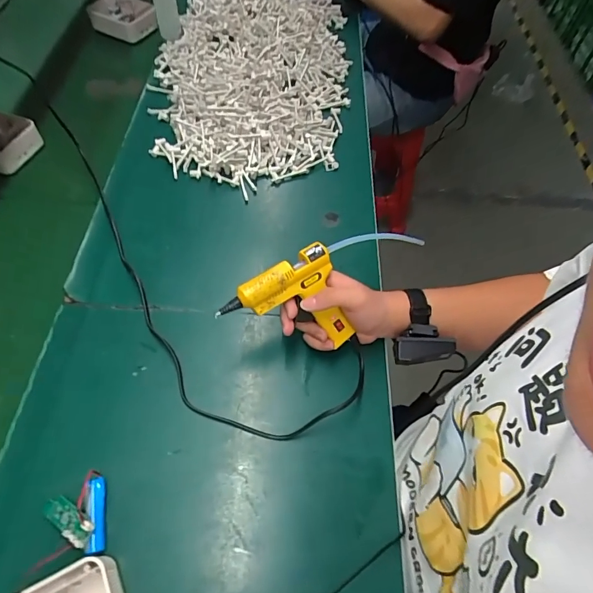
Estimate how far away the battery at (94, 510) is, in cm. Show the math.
Opposite edges: (97, 476), (95, 554)
True size ≈ 8.0 cm
Size in the image = √((97 − 95)² + (554 − 476)²) = 78 px
Focal length ≈ 410 px
Distance = focal length × true size / size in the image = 410 × 8.0 / 78 = 42.1 cm
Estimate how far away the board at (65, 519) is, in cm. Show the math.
Opposite edges: (48, 501), (88, 540)
True size ≈ 5.6 cm
Size in the image = √((88 − 48)² + (540 − 501)²) = 56 px
Distance = focal length × true size / size in the image = 410 × 5.6 / 56 = 41.0 cm
